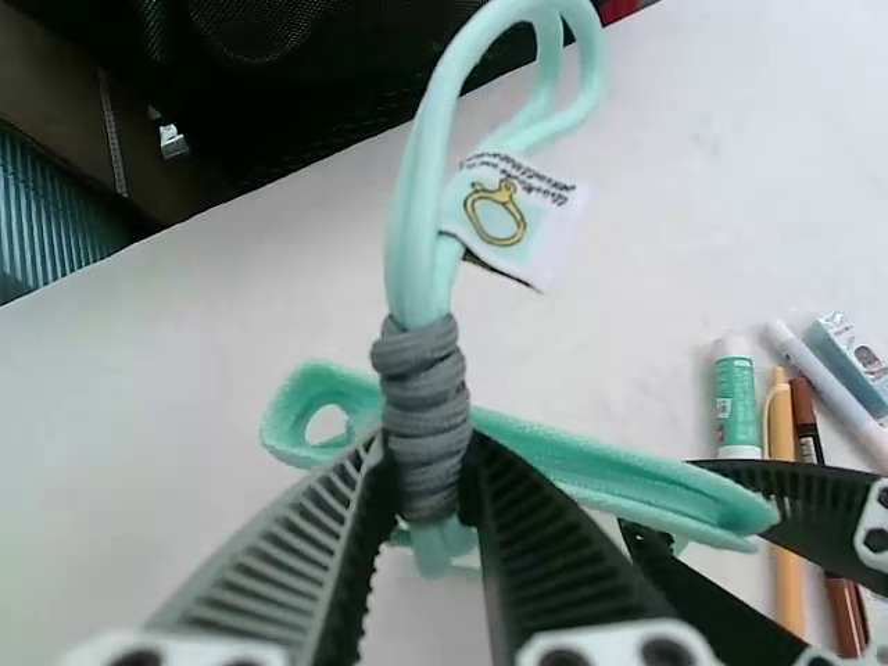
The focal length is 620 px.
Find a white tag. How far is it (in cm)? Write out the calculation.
Position in the image: (514, 214)
Edges: (448, 187), (567, 241)
Size in the image = √((567 − 448)² + (241 − 187)²) = 131 px
Real size ≈ 2.5 cm
Depth = focal length × real size ÷ size in the image = 620 × 2.5 ÷ 131 = 11.8 cm
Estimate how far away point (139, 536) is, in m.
0.398
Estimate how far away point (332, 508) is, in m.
0.103
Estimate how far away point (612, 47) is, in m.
0.477
